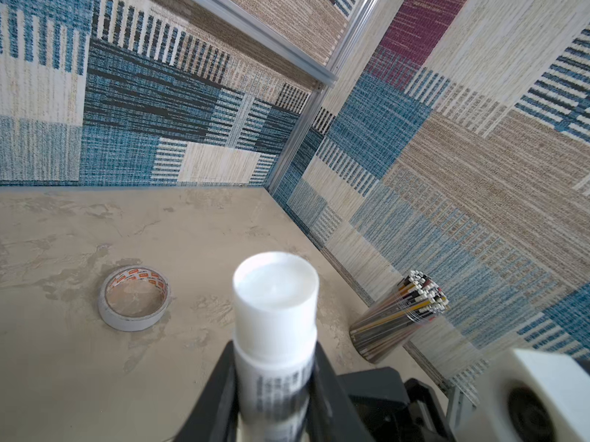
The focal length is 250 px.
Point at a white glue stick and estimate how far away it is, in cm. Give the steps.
Location: (294, 281)
Endpoints: (234, 346), (315, 346)
Apparent span = 315 − 234 = 81 px
Real span ≈ 2.3 cm
Distance = focal length × real span ÷ apparent span = 250 × 2.3 ÷ 81 = 7.1 cm
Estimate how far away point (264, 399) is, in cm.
7.0
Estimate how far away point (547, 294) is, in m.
0.474
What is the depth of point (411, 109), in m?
0.606
